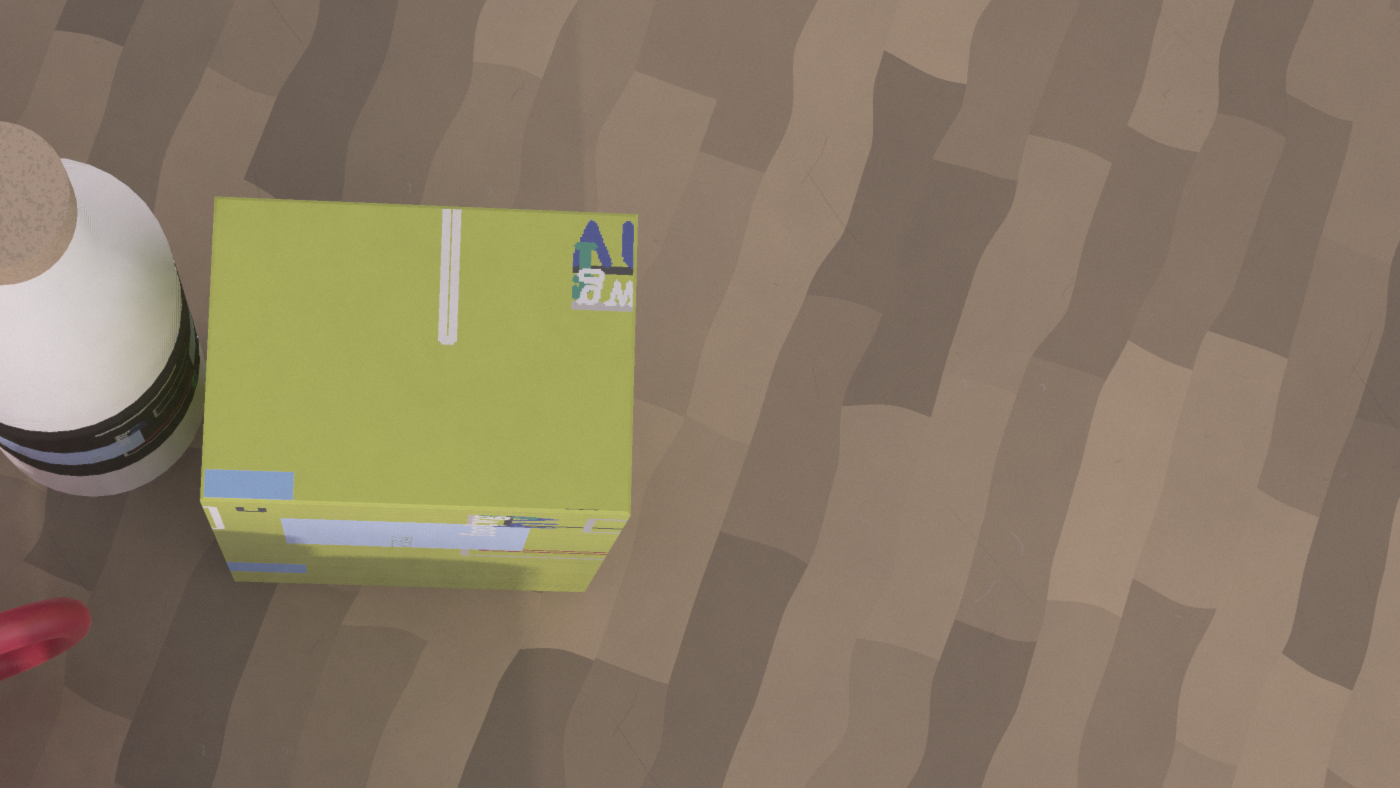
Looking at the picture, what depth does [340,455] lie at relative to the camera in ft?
2.305

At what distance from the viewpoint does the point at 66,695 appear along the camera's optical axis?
0.853 metres

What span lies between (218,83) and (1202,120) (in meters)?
0.275

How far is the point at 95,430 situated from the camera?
758 millimetres

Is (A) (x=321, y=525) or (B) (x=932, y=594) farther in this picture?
(B) (x=932, y=594)

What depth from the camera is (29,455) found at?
797 mm

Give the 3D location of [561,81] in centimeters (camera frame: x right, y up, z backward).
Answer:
(-3.8, 8.6, -89.3)

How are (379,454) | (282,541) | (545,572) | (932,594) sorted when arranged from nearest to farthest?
(379,454), (282,541), (545,572), (932,594)

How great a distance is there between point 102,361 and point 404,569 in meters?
0.133

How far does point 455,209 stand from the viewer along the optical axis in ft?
2.342

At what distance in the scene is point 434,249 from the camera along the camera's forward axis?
2.336 feet

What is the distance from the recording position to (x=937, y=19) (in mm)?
907

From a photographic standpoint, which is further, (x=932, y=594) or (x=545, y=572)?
(x=932, y=594)

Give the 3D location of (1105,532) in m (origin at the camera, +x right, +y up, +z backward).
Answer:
(0.111, -0.038, -0.887)

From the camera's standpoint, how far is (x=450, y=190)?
0.885 m

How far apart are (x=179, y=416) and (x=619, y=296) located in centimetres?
15.8

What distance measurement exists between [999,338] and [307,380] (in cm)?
25.3

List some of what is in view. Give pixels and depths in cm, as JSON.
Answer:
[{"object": "box", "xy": [418, 393], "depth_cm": 70.6}]
